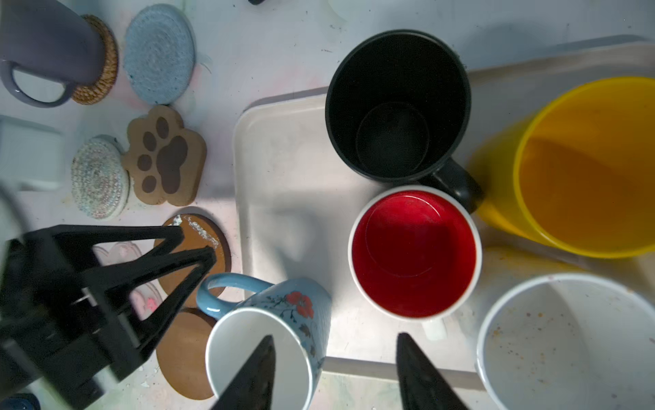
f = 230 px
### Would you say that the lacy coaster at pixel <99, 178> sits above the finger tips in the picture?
yes

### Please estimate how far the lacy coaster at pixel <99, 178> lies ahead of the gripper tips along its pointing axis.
around 0.251 m

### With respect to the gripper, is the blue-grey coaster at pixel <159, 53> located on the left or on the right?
left

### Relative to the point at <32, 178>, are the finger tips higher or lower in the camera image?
lower

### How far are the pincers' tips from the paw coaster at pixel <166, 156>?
around 0.310 m

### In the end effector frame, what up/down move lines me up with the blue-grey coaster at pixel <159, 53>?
up: 0.125 m

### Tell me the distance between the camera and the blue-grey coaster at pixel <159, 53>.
around 0.284 m

